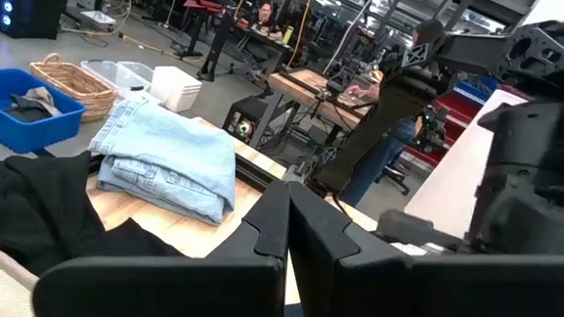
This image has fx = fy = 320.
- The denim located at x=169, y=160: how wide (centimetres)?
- 27.7 centimetres.
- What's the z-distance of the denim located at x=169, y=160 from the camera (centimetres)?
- 58.7 centimetres.
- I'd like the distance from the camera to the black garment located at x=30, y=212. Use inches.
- 15.8 inches.
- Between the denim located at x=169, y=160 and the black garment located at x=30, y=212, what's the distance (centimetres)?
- 23.3 centimetres.
